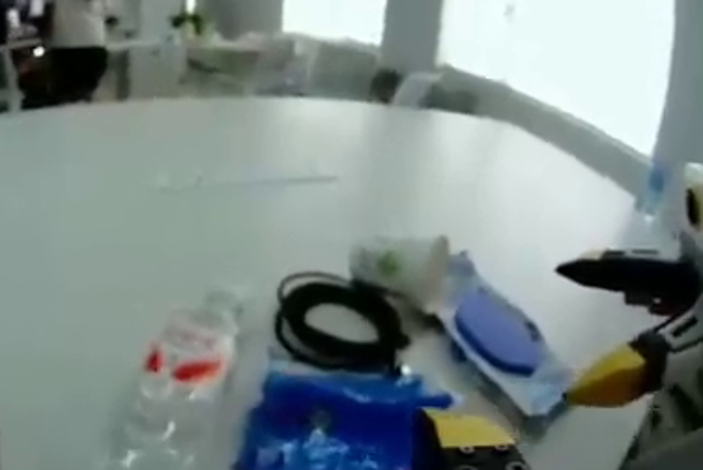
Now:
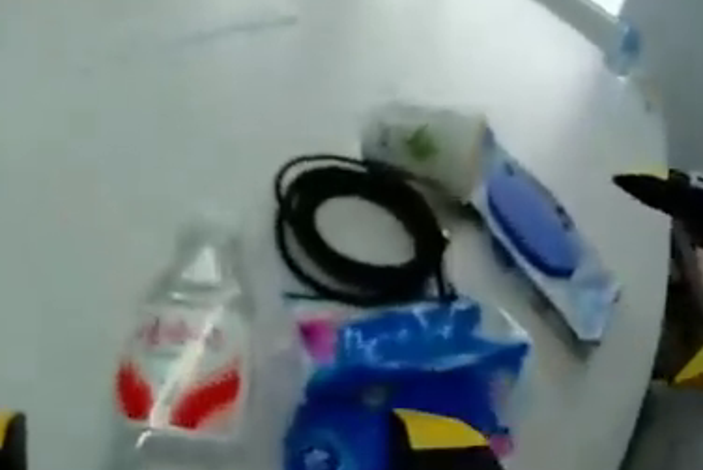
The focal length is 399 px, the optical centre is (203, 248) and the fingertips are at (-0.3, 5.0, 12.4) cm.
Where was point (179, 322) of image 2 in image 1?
[195, 331]
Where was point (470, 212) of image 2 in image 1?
[433, 321]
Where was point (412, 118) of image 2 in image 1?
[384, 245]
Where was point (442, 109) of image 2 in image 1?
[407, 237]
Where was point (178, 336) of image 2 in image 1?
[193, 337]
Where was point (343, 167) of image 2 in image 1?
[332, 283]
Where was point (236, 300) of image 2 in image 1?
[235, 336]
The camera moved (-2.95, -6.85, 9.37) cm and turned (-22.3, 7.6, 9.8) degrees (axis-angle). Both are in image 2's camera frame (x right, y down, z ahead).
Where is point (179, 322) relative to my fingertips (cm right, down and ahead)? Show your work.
In image 1: (195, 331)
Lens distortion: small
With the camera's turn undone = (195, 331) rotated by (22.3, -7.6, -9.8) degrees = (142, 179)
Disparity in y = 179 − 322 = -143 px
Pixels from centre = 179 − 248 = -69 px
Depth = (focal length × move down − pixels from centre × move ahead) ÷ disparity = (399 × (-6.85) − (-69) × 9.37) ÷ (-143) = (-2733.15 − (-646.53)) ÷ (-143) = -2086.62 ÷ (-143) = 14.6 cm
Right of the camera = (x − centre x) × depth ÷ focal length = (179 − 203) × 14.6 ÷ 399 = -0.9 cm
Down from the camera = (y − centre y) × depth ÷ focal length = (322 − 248) × 14.6 ÷ 399 = 2.7 cm
Offset = (right, down, depth) − fingertips = (-0.9, 2.7, 14.6) − (-0.3, 5.0, 12.4) = (-0.6, -2.3, 2.2) cm
Would closing now pinch that exact spot? no
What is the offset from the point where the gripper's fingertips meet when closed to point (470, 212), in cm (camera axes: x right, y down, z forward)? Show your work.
In image 1: (433, 321)
Lens distortion: too large to triangulate
Estimated depth ≈ 25.1 cm
Right of the camera ≈ 20.2 cm
Down from the camera ≈ -2.7 cm
Offset = (right, down, depth) − fingertips = (20.2, -2.7, 25.1) − (-0.3, 5.0, 12.4) = (20.5, -7.7, 12.7) cm
Would closing now pinch that exact spot? no
